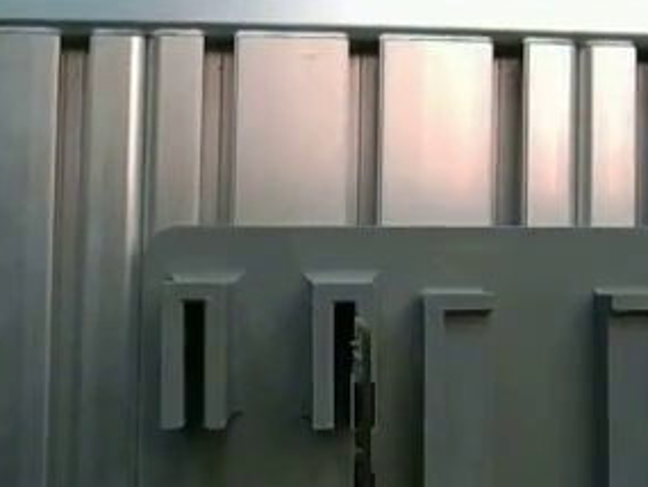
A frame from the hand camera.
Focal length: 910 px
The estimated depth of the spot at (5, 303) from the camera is 24 cm.
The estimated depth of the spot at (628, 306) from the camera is 23 cm.
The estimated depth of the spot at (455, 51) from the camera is 25 cm.
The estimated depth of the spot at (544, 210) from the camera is 25 cm.
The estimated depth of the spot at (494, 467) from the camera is 24 cm.
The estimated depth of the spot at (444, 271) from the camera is 24 cm.
